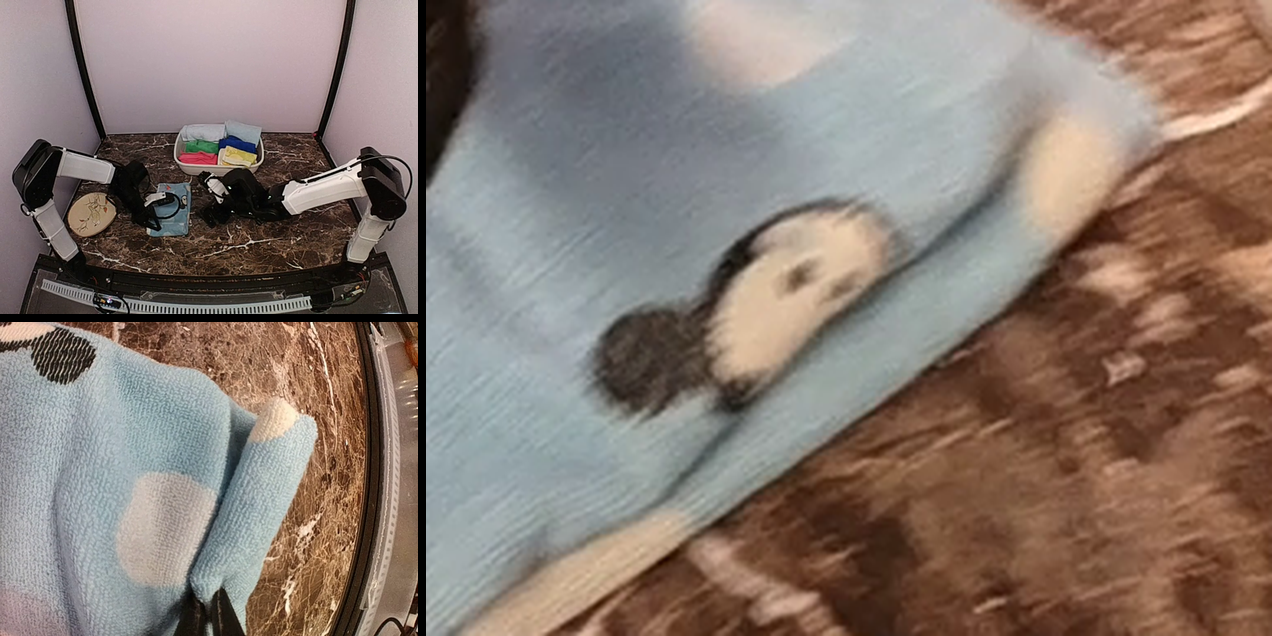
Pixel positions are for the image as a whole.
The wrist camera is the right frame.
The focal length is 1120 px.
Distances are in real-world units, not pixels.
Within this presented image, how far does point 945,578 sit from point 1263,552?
0.06 metres

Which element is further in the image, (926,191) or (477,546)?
(926,191)

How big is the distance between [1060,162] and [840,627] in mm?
100

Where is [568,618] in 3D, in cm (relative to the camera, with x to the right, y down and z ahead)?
(-5.0, 5.4, 19.4)

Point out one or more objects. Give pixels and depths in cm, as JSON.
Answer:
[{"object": "towel", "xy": [620, 266], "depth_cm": 19.8}]

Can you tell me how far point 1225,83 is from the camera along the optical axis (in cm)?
26.1

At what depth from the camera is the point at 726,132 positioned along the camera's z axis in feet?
0.70

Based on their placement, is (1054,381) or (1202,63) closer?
(1054,381)

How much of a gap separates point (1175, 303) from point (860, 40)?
0.281ft

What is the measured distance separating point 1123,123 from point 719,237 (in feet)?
0.30

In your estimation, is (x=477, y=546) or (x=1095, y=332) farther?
(x=1095, y=332)

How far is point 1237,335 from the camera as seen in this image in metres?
0.23

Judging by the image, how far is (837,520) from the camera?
0.674 feet

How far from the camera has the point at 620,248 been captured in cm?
20.0

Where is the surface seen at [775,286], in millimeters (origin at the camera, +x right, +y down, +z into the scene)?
(-13, -5, 195)

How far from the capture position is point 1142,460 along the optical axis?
0.701ft

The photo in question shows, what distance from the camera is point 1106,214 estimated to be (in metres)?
0.24

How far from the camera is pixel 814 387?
0.20m
